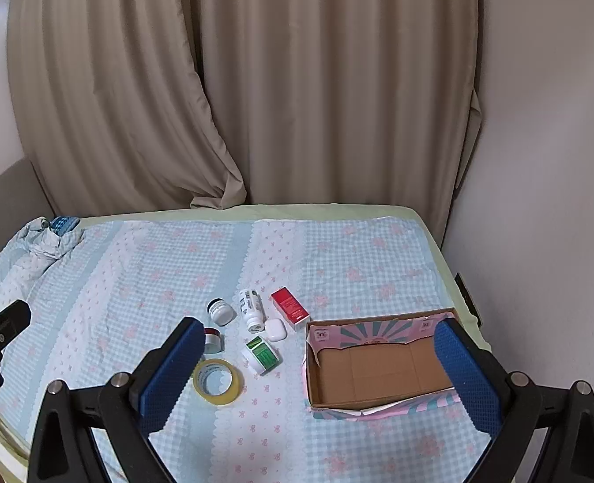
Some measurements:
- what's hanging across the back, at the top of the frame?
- It's a long brownish-beige curtain.
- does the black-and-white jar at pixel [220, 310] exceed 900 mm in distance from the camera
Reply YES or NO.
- NO
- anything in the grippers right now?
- no, nothing held
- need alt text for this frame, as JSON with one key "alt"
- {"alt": "Two robot gripper arms over a bed with a patterned sheet, with small bottles, a roll of tape and an open box laid out on it"}
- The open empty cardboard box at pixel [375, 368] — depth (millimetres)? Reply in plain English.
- It's about 498 mm away.
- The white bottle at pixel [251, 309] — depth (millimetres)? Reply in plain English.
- 605 mm or so.
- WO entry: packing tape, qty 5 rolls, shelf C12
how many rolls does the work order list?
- 5 rolls
